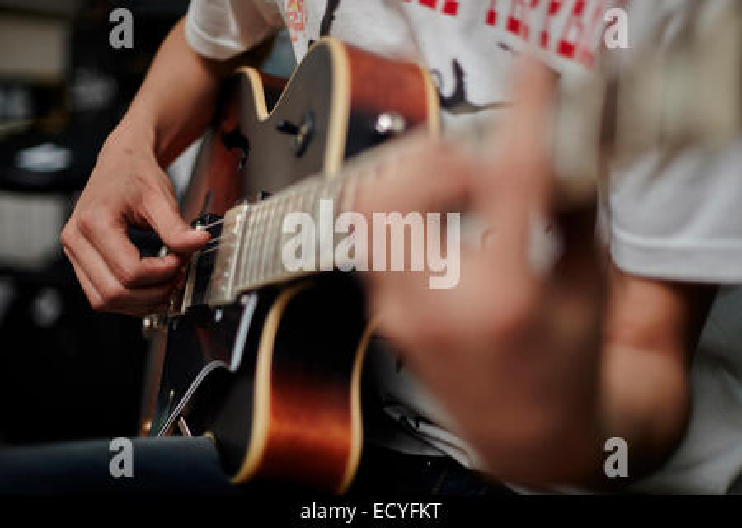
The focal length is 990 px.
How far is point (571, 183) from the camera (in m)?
0.46
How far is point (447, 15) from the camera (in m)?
0.66
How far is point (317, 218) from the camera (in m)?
0.56
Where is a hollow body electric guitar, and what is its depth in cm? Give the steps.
Location: (241, 284)
Endpoints: (238, 482), (324, 40)
Size in the image = sqrt((324 - 238)**2 + (482 - 40)**2) = 450 px
True size ~ 29.0 cm
Distance from the camera = focal length * true size / size in the image = 990 * 29.0 / 450 = 63.8 cm
